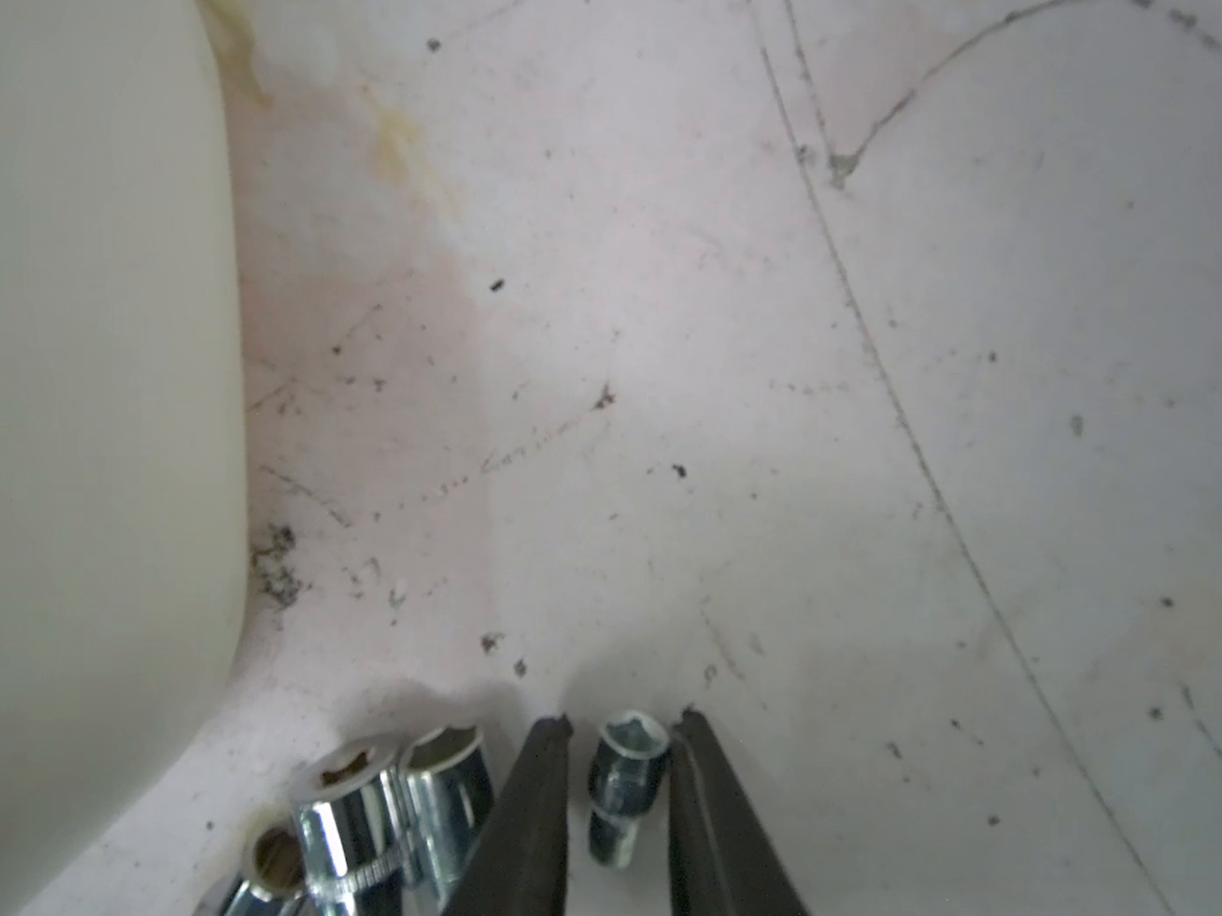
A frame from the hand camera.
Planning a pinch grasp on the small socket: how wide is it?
approx. 1.1 cm
